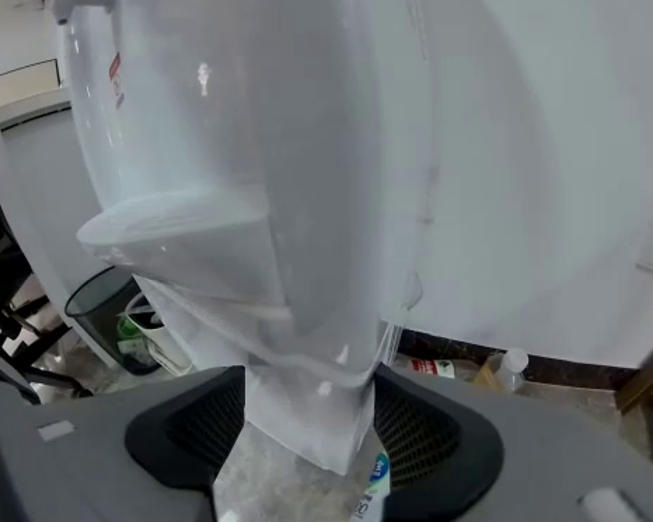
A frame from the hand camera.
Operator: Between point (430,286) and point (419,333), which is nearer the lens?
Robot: The nearer to the camera, of point (419,333) and point (430,286), is point (430,286).
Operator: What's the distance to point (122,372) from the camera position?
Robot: Looking through the camera, point (122,372) is about 42.2 centimetres away.
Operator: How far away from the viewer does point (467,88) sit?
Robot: Point (467,88) is at a depth of 18.7 centimetres.
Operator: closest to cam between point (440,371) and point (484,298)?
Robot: Comparing point (440,371) with point (484,298), the nearer to the camera is point (484,298).
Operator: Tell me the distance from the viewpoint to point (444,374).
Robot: The z-distance from the camera to point (444,374) is 37.2 centimetres.
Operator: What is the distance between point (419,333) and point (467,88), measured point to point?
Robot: The distance of point (419,333) from point (467,88) is about 42.8 centimetres.
